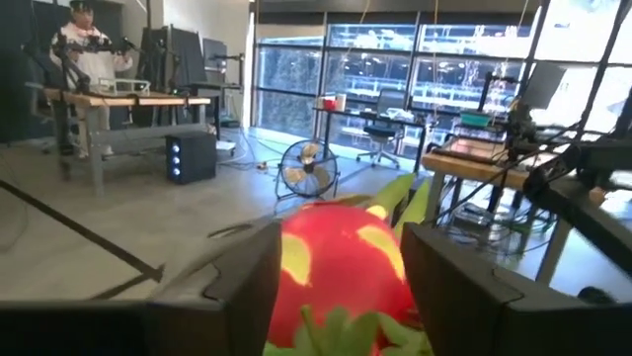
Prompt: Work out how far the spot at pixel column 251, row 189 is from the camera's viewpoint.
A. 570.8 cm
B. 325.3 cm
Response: B.

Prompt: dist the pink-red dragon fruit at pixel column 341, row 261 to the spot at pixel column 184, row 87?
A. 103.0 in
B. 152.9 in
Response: B.

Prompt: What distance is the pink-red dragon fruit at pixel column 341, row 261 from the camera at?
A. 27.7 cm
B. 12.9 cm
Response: B.

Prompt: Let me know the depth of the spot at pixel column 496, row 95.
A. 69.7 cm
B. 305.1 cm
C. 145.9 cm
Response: B.

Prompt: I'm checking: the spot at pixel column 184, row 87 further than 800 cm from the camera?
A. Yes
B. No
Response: B.

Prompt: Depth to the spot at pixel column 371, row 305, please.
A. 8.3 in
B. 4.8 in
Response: B.

